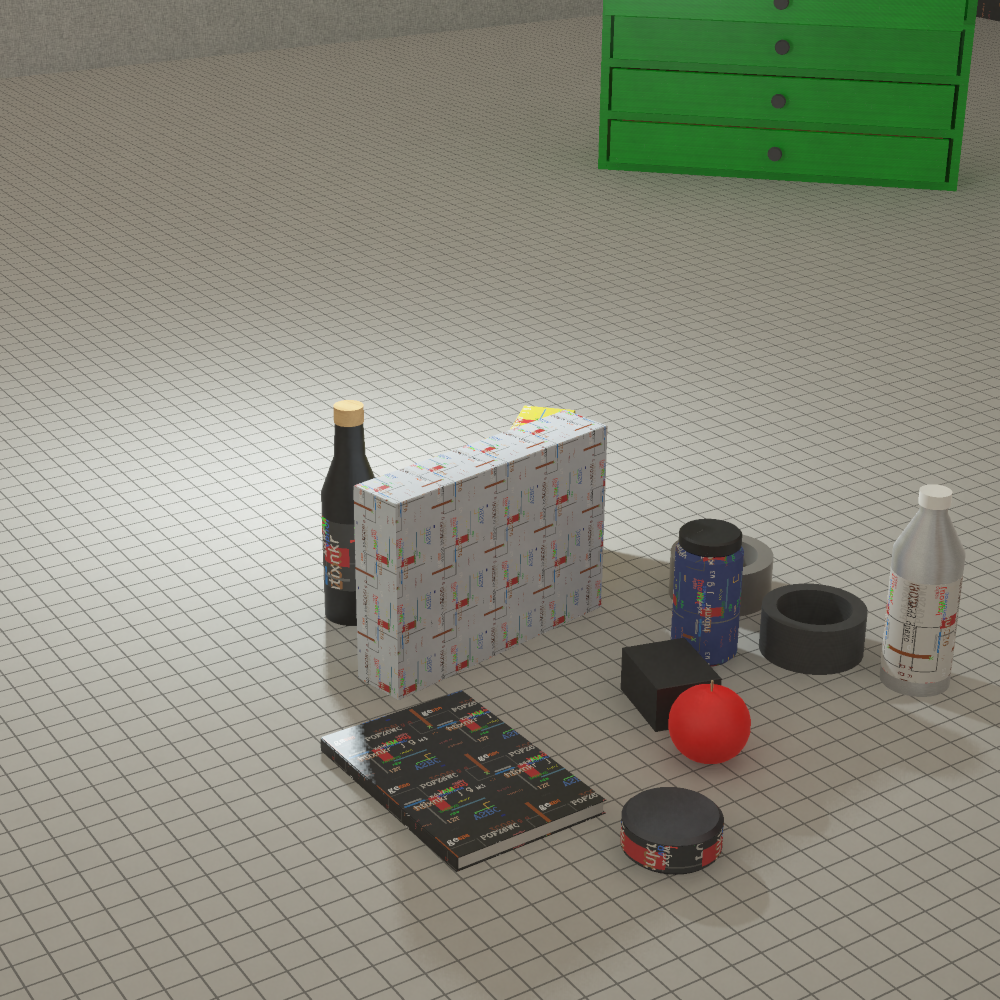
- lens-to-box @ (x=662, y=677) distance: 174 centimetres
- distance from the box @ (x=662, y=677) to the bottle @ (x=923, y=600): 26 centimetres
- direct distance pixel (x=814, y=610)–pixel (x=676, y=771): 31 centimetres
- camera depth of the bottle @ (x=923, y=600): 176 centimetres
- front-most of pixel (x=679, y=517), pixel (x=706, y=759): pixel (x=706, y=759)
